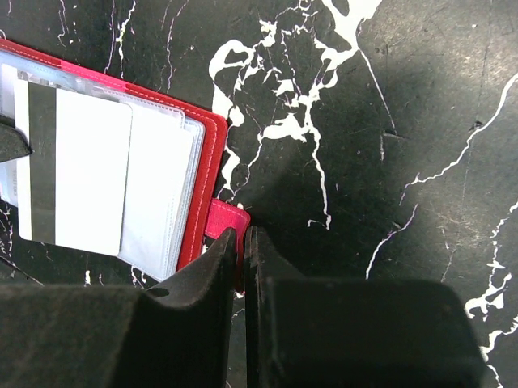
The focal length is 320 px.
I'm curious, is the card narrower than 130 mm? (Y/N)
Y
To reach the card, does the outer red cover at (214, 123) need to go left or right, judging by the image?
left
